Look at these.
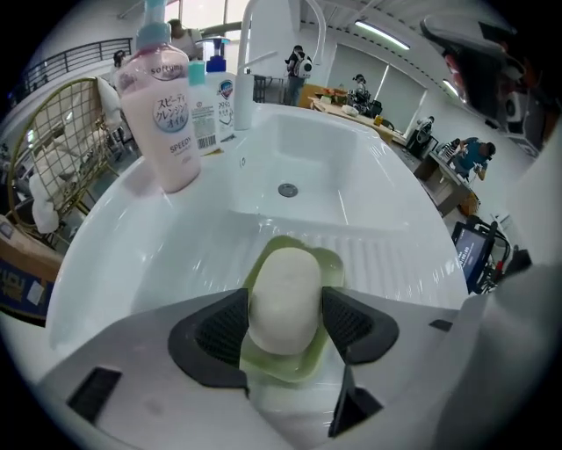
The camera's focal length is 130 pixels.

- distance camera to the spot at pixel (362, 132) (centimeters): 35
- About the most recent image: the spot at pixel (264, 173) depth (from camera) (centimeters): 36
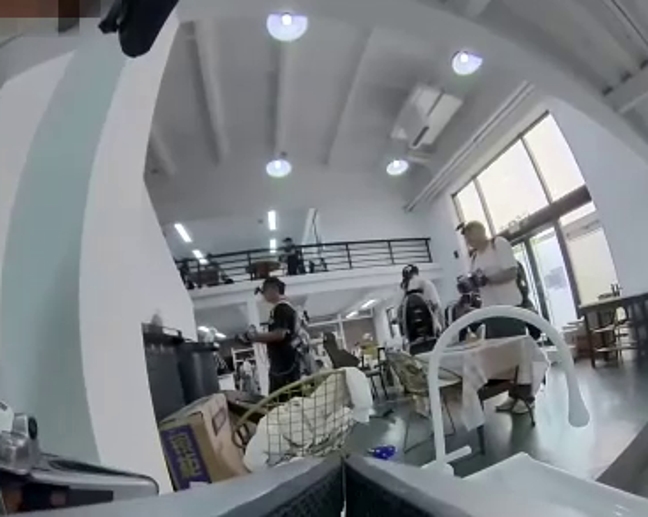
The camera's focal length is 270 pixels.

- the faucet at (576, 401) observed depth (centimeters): 21
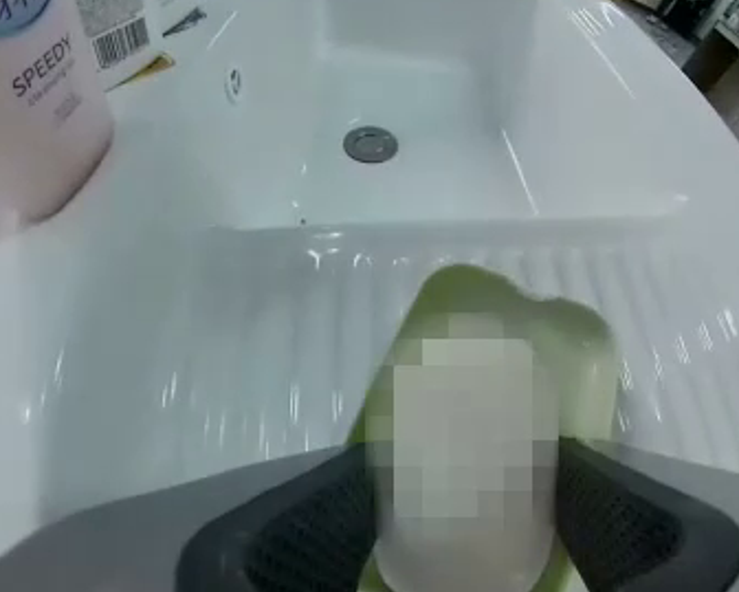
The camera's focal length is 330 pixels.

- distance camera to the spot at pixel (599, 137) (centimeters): 21
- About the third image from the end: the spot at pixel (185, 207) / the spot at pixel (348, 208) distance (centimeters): 34
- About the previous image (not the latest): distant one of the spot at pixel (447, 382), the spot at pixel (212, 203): spot at pixel (212, 203)
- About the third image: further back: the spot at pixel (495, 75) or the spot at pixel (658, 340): spot at pixel (495, 75)
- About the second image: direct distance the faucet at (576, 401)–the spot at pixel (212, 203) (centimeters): 662
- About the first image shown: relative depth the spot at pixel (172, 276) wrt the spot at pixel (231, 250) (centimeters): -4
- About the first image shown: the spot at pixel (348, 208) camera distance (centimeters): 32
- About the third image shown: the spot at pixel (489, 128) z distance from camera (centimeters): 34
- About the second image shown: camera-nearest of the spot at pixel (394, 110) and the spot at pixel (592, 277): spot at pixel (592, 277)
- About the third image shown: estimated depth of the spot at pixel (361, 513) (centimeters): 8
